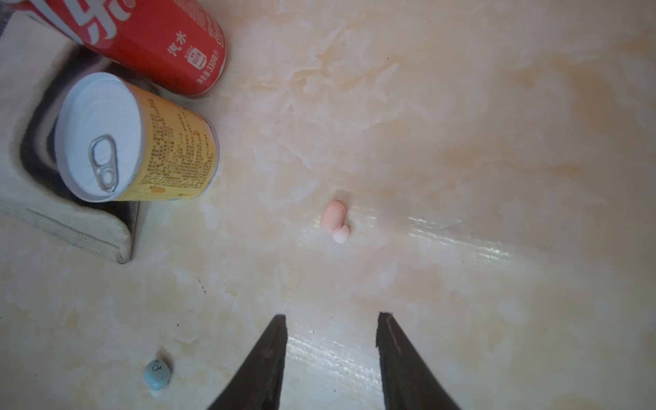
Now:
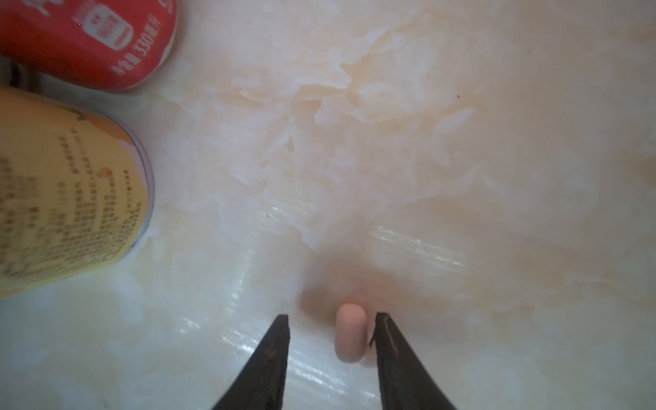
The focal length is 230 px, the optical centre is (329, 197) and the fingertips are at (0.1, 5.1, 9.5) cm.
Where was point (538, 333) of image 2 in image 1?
[461, 201]
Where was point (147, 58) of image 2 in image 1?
[213, 73]
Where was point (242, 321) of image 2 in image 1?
[272, 219]
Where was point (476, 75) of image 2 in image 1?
[397, 43]
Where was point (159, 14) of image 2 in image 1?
[217, 48]
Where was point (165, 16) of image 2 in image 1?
[220, 49]
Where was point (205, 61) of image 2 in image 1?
[241, 71]
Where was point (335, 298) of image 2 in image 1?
[325, 197]
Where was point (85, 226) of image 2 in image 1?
[189, 158]
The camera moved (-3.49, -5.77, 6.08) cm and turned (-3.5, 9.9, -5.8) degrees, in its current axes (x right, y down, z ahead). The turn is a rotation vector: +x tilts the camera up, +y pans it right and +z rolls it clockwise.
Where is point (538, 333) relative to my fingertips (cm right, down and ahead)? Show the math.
Match in image 1: (461, 201)
Lens distortion: small
Without the rotation = (461, 201) rotated by (3.5, -9.9, 5.8) degrees = (412, 198)
Disparity in y = 198 - 333 = -135 px
Pixels from centre = 198 - 197 = 1 px
Depth = (focal length × move down - pixels from centre × move ahead) / disparity = (230 × (-5.77) - 1 × 6.08) / (-135) = (-1327.1 - 6.08) / (-135) = -1333.18 / (-135) = 9.9 cm
Right of the camera ≈ 9.0 cm
Down from the camera ≈ 5.5 cm
From the fingertips = (right, down, depth) - fingertips = (9.0, 5.5, 9.9) - (0.1, 5.1, 9.5) = (8.9, 0.4, 0.4) cm
If I closed now, would that point be between the fingertips? no
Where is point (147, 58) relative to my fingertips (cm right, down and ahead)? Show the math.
Match in image 1: (213, 73)
Lens distortion: small, but non-square pixels can throw off triangulation
Depth ≈ 9.5 cm
Right of the camera ≈ -7.6 cm
Down from the camera ≈ -5.4 cm
From the fingertips = (right, down, depth) - fingertips = (-7.6, -5.4, 9.5) - (0.1, 5.1, 9.5) = (-7.7, -10.5, 0.0) cm
If I closed now, would that point be between the fingertips? no
